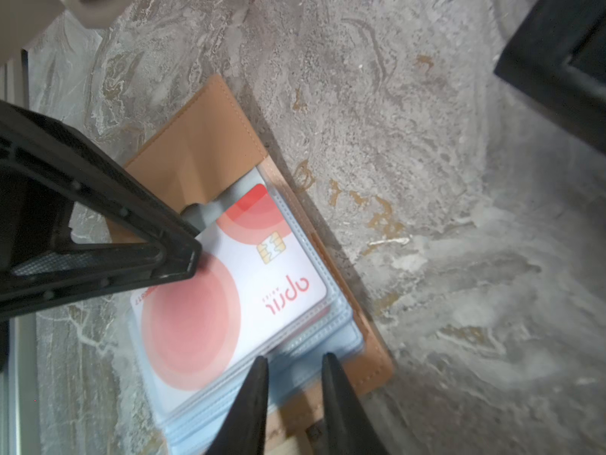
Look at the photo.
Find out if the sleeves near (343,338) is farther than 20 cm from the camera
no
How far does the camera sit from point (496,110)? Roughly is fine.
about 10 cm
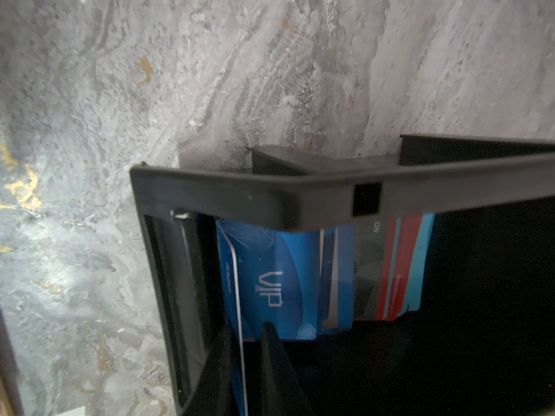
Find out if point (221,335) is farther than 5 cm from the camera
yes
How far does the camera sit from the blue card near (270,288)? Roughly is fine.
about 12 cm
